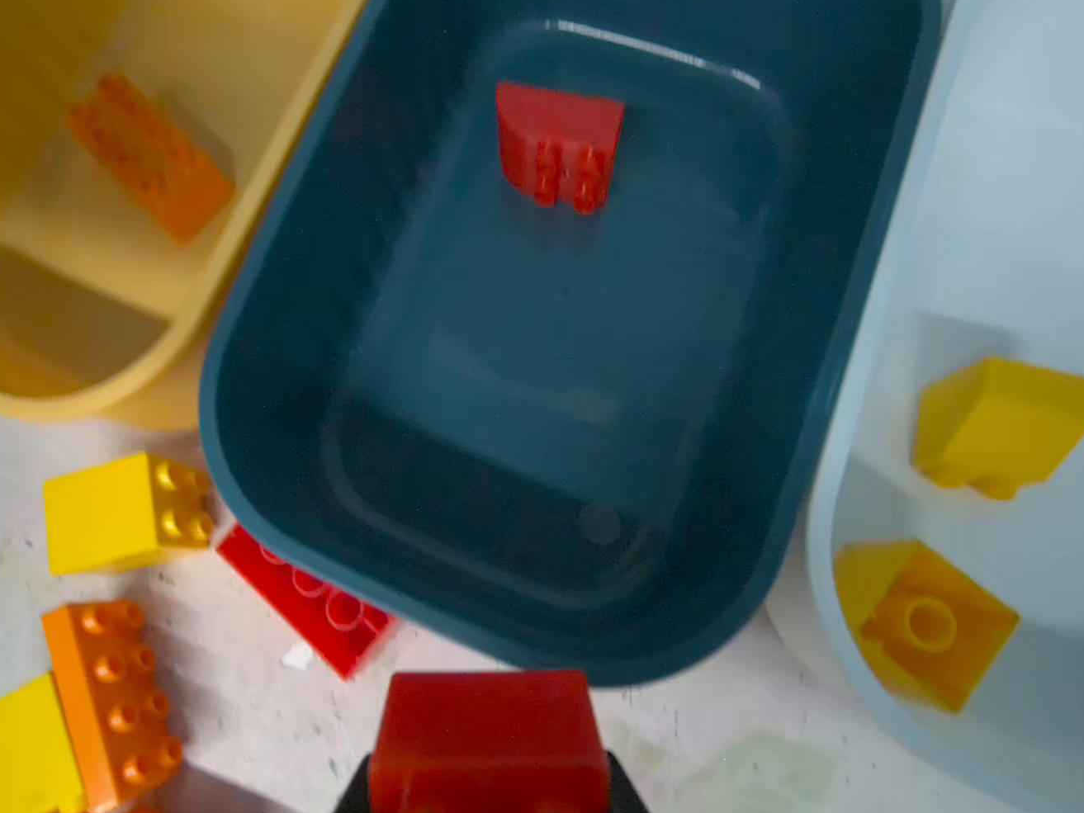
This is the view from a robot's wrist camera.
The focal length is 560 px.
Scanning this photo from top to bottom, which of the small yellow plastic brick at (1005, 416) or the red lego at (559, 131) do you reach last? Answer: the small yellow plastic brick
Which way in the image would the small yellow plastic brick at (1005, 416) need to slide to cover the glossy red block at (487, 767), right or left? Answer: left
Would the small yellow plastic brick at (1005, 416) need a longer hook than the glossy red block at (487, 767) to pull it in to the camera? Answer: yes
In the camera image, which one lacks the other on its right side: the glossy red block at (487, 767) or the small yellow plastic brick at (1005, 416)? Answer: the small yellow plastic brick
